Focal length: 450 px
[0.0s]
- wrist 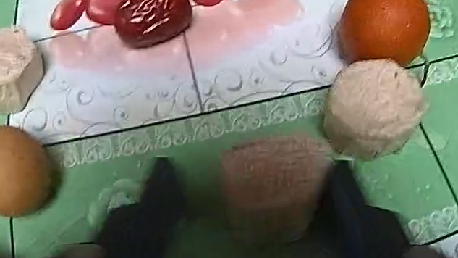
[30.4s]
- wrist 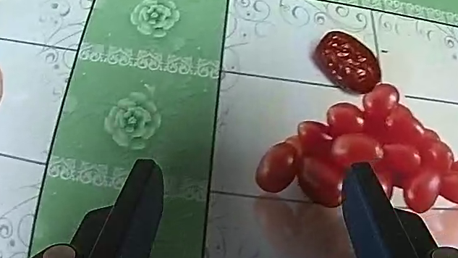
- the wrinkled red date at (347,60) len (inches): 1
